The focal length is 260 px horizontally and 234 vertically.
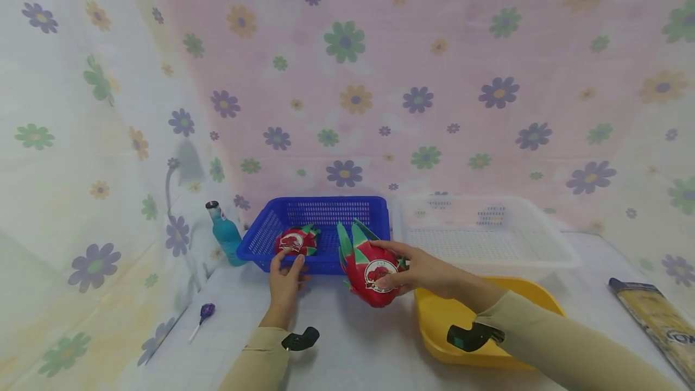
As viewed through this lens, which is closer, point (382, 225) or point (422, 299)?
point (422, 299)

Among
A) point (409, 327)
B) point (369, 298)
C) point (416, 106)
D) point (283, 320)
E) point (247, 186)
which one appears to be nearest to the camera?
point (369, 298)

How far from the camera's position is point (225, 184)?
0.69 metres

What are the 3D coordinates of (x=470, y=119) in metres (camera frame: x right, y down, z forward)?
(0.279, -0.183, 0.555)

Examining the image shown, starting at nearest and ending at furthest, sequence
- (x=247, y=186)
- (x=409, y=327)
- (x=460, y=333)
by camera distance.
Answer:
(x=460, y=333)
(x=409, y=327)
(x=247, y=186)

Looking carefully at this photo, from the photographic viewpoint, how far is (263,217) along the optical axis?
2.292 feet

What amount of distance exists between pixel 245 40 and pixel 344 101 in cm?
23.1

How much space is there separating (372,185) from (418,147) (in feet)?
0.55

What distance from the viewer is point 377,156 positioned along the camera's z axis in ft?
2.12

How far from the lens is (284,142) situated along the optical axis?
2.126 ft

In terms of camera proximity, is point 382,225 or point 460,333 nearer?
point 460,333

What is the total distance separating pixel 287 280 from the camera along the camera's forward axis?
0.49 metres

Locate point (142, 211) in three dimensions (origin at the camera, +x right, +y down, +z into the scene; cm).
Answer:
(-32.9, 3.0, 42.1)

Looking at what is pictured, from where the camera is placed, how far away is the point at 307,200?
0.78m

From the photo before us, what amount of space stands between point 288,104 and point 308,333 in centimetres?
51.5

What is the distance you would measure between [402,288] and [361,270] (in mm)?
91

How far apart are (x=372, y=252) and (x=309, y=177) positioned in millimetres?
349

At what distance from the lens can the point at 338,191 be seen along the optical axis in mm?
738

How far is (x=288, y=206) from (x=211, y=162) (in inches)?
9.86

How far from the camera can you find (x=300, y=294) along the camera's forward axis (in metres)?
0.58

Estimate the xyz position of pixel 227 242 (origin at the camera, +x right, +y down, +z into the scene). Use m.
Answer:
(-0.285, 0.128, 0.634)

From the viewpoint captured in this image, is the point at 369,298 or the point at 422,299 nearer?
the point at 369,298

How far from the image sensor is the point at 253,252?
2.021 feet
